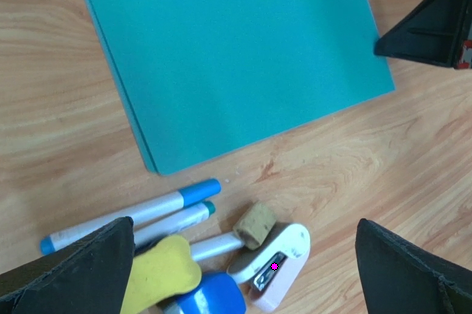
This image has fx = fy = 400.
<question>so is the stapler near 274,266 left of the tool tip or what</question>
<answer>no</answer>
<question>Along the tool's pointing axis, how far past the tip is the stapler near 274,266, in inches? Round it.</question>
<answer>about 2 inches</answer>
